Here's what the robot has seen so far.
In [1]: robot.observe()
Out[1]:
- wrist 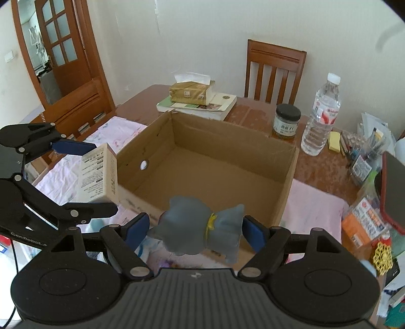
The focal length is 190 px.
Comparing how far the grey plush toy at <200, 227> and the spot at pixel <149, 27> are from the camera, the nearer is the grey plush toy at <200, 227>.
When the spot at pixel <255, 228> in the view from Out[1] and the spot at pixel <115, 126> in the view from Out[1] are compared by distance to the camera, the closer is the spot at pixel <255, 228> in the view from Out[1].
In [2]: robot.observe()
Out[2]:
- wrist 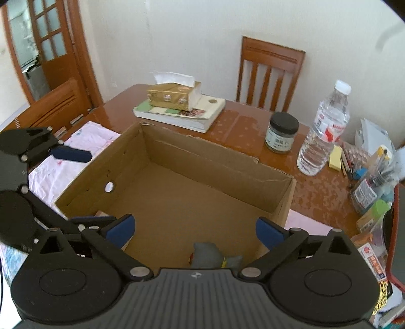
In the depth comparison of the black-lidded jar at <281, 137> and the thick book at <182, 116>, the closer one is the black-lidded jar.
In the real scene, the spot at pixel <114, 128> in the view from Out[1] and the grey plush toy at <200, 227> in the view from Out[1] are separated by 54.1 cm, point to point.
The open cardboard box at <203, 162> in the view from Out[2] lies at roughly 32.7 cm from the camera.
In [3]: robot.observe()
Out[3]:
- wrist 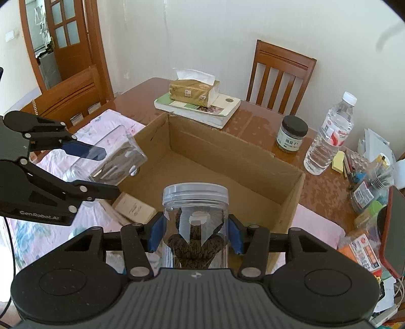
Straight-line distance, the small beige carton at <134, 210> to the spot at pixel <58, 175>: 25.8 cm.
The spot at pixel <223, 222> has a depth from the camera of 11.5 cm.
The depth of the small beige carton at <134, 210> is 31.4 cm.
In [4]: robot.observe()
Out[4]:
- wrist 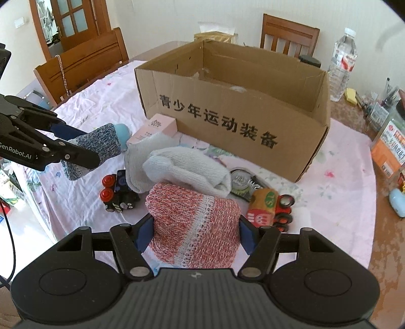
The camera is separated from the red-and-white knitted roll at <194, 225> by 11.7 cm.
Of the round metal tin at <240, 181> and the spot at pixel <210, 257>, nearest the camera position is the spot at pixel <210, 257>.
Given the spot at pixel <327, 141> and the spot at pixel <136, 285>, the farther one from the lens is the spot at pixel <327, 141>.
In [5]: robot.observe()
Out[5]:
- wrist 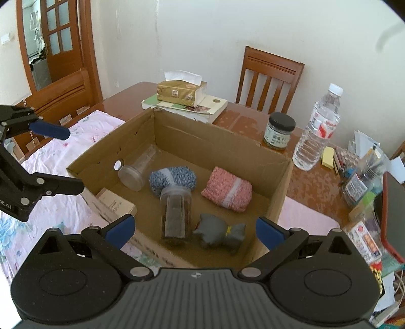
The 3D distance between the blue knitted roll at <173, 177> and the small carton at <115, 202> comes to 11.0 cm.
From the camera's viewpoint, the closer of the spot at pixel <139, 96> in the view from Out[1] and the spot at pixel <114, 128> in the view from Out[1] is the spot at pixel <114, 128> in the view from Out[1].
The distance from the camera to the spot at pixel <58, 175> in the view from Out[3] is 38.7 cm.
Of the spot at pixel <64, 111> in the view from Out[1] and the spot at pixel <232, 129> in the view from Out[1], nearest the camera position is the spot at pixel <232, 129> in the view from Out[1].
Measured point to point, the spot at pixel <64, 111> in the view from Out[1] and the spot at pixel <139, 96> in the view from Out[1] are 32.3 cm apart.
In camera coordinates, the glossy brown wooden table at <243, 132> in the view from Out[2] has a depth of 47.8 cm.
